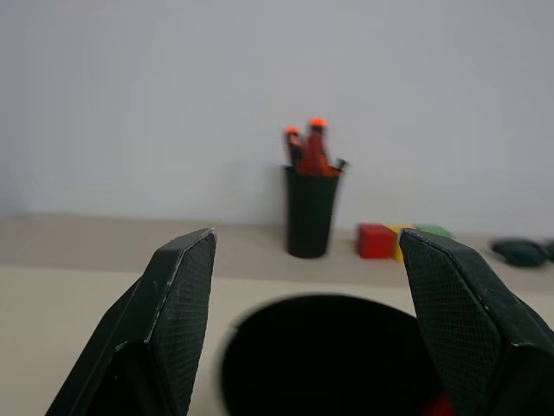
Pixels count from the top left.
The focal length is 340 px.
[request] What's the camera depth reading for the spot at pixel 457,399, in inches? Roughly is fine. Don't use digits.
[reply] three inches
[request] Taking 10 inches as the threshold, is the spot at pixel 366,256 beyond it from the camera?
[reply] yep
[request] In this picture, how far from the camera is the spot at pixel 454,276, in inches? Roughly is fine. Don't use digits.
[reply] three inches
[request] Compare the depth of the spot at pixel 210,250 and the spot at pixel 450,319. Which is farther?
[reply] the spot at pixel 210,250
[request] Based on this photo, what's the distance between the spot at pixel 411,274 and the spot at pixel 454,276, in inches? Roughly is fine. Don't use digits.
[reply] one inch
